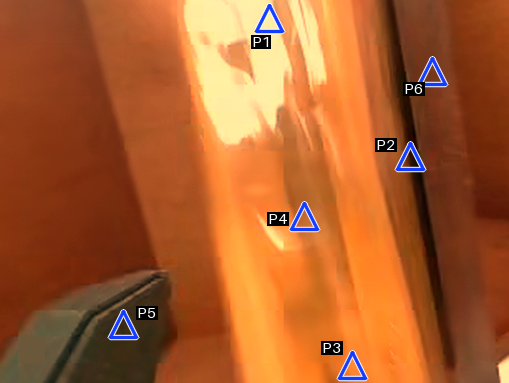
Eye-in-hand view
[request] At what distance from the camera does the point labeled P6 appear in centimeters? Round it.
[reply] 11
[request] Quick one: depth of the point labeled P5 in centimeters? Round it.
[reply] 9
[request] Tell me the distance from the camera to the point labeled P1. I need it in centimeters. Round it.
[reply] 9
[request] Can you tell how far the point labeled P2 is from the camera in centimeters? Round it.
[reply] 11
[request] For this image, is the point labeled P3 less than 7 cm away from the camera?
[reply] no
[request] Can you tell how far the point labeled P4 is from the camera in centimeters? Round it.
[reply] 9
